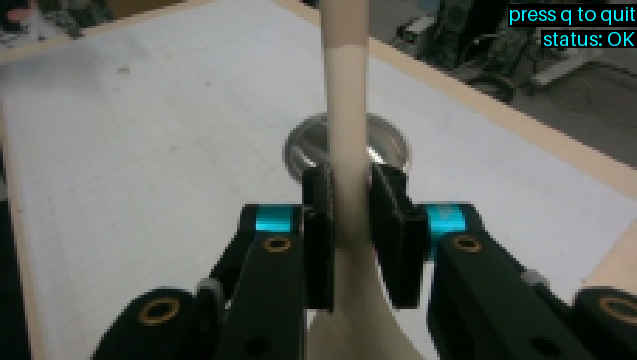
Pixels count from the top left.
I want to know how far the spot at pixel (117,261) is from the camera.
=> 30 cm
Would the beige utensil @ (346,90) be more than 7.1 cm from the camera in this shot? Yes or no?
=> Yes
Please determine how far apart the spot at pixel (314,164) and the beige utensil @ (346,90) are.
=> 27 cm
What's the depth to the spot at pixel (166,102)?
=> 46 cm
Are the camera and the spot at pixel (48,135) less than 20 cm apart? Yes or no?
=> No
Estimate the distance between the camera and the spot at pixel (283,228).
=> 8 cm
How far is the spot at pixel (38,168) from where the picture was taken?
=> 38 cm
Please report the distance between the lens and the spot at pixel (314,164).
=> 36 cm
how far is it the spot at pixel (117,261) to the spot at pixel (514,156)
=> 43 cm
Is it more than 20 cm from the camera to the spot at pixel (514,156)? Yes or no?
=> Yes
